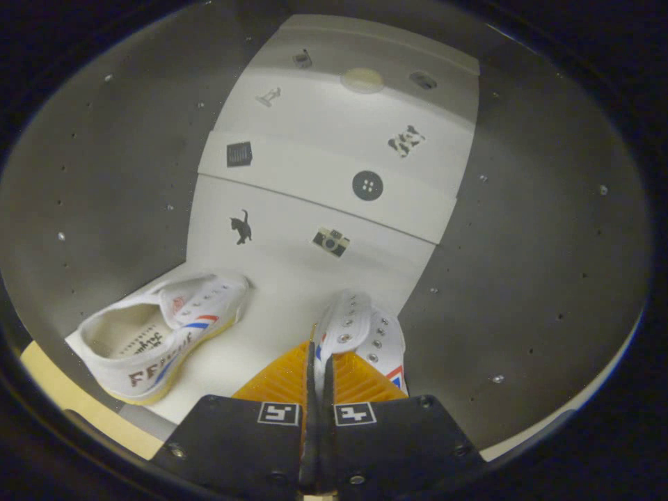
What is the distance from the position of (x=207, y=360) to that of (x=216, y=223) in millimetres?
211

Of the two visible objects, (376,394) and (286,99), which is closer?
(376,394)

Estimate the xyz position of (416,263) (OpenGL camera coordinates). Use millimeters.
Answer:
(110, -19, -285)

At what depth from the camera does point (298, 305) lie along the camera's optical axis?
0.30m

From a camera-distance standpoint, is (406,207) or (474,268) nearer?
(474,268)

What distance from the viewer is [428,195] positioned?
0.864 ft

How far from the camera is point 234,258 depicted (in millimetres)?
297

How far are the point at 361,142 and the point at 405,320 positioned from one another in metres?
0.27

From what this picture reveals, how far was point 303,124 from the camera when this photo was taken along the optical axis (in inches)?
9.64

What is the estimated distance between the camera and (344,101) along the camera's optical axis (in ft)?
0.77

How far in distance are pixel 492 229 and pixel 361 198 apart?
159 millimetres

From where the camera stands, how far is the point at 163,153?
0.17 m

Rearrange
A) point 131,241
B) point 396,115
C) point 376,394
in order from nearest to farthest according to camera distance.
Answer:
point 376,394, point 131,241, point 396,115

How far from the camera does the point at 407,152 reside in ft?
0.82

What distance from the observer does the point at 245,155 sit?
0.26 meters

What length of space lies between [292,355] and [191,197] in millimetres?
282

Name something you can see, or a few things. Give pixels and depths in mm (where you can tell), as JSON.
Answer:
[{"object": "shoe cabinet", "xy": [275, 291], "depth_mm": 306}, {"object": "matching sneaker", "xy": [164, 337]}, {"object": "stepped white back panels", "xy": [338, 174], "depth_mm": 262}, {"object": "white sneaker", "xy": [362, 327]}]

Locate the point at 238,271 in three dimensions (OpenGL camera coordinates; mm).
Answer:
(-137, -35, -301)
